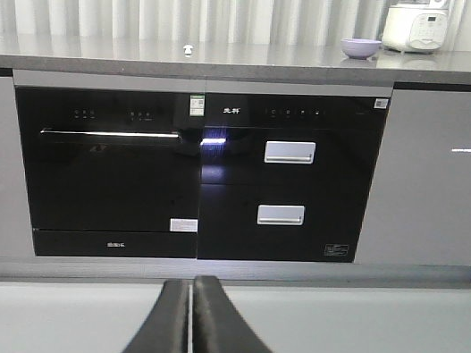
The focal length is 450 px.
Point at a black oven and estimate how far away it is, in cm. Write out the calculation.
Pixel: (109, 170)
Endpoints: (25, 171), (371, 181)
Size in pixels = √((371 - 25)² + (181 - 171)²) = 346 px
Physical size ≈ 116.2 cm
Depth = focal length · physical size / size in pixels = 450 · 116.2 / 346 = 151.1 cm
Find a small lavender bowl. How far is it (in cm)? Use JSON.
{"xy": [359, 46], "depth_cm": 150.7}
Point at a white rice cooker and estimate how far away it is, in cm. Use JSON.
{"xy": [416, 29], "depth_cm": 171.4}
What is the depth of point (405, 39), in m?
1.746
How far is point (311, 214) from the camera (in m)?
1.594
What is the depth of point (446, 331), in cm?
150.4
